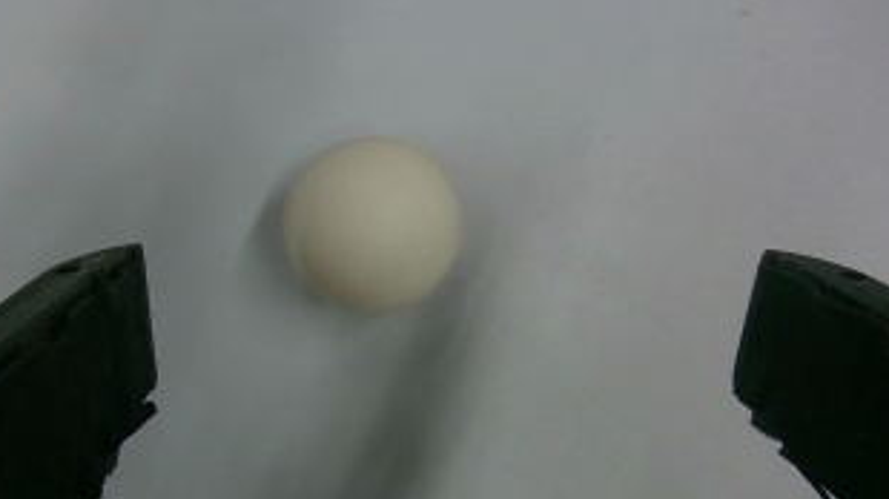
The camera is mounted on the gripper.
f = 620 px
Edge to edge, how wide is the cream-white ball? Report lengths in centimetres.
3.9

